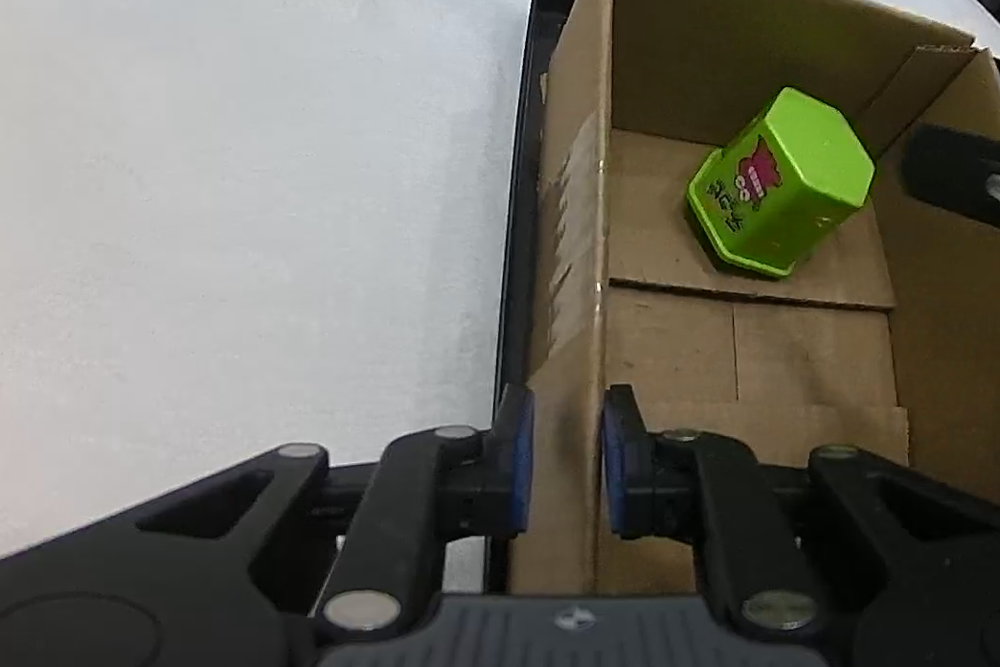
Pushing it toward the image centre, which direction does the lime-green hexagonal tin at <782, 188> go: left or right?
Answer: left
For someone facing the lens head-on, which arm, left or right, could reach the lime-green hexagonal tin at <782, 188> without crossing their body?
Answer: left
